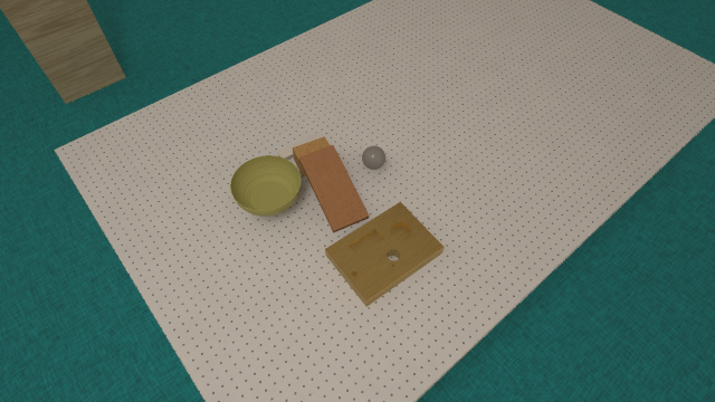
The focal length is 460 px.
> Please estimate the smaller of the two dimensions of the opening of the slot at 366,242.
Roughly 1.2 in.
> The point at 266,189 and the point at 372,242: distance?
Roughly 11.1 in.
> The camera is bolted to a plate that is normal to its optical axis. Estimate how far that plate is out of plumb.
Roughly 55 deg.
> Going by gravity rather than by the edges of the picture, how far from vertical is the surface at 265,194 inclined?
Roughly 90 deg.
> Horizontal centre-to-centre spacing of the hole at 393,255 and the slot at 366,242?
Roughly 2.5 in.
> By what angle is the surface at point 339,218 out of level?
Roughly 14 deg.
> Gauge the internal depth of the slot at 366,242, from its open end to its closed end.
Roughly 0.4 in.
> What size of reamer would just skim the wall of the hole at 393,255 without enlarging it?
Roughly 1.0 in.
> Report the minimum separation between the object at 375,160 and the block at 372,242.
Roughly 4.3 in.
